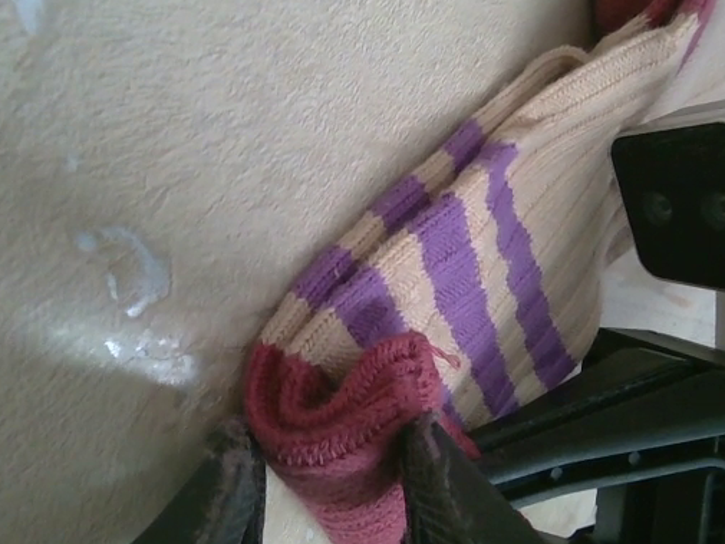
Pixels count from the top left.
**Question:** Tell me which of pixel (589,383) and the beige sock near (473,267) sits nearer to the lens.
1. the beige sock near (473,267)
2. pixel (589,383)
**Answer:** 1

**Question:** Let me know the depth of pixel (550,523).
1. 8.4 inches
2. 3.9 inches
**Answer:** 1

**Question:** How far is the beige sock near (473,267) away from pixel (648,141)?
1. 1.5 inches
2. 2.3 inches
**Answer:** 2

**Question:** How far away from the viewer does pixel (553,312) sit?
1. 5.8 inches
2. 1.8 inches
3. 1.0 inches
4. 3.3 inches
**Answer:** 1

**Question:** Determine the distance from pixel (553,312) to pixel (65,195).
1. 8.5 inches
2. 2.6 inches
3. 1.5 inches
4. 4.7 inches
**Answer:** 4

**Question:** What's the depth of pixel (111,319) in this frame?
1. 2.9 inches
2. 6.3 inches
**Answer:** 1

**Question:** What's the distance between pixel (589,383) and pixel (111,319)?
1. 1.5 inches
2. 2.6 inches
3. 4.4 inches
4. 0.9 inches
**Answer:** 3

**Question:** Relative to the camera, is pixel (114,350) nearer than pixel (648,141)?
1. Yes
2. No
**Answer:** 1

